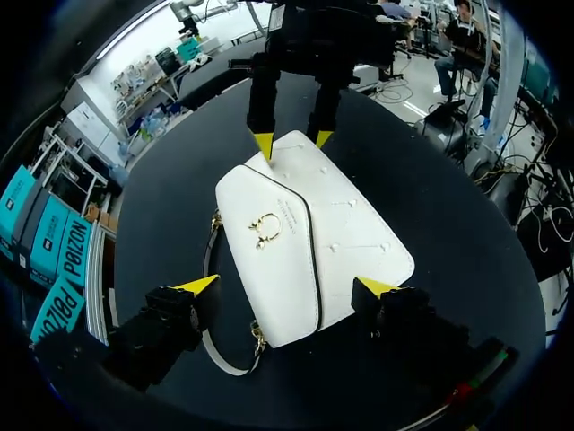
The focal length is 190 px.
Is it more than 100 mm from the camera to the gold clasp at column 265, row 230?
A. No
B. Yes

B

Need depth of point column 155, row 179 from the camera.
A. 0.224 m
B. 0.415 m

B

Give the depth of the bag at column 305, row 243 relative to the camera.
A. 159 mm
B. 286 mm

A

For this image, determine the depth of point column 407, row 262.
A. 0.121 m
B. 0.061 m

A

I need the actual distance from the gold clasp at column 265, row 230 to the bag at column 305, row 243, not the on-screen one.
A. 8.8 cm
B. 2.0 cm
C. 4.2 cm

C

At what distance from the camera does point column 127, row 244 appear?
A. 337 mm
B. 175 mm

A

